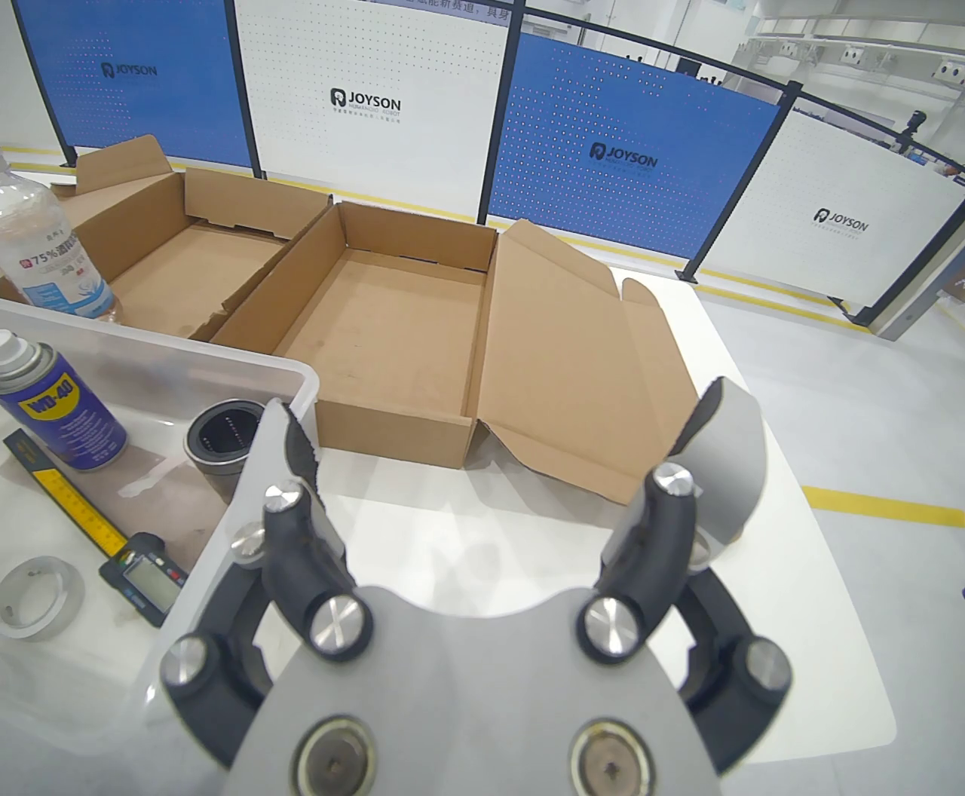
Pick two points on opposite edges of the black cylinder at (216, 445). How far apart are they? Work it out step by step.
True size ≈ 5.2 cm
Edge pixels: (205, 478), (233, 399)
Size in pixels = √((233 − 205)² + (478 − 399)²) = 84 px
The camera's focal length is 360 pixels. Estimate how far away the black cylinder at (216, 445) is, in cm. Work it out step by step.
Distance = focal length × true size / size in pixels = 360 × 5.2 / 84 = 22.3 cm
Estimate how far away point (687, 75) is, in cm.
170.0
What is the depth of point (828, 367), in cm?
195.9
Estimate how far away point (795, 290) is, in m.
2.533
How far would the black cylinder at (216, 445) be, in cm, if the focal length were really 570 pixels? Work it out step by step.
Distance = focal length × true size / size in pixels = 570 × 5.2 / 84 = 35.3 cm
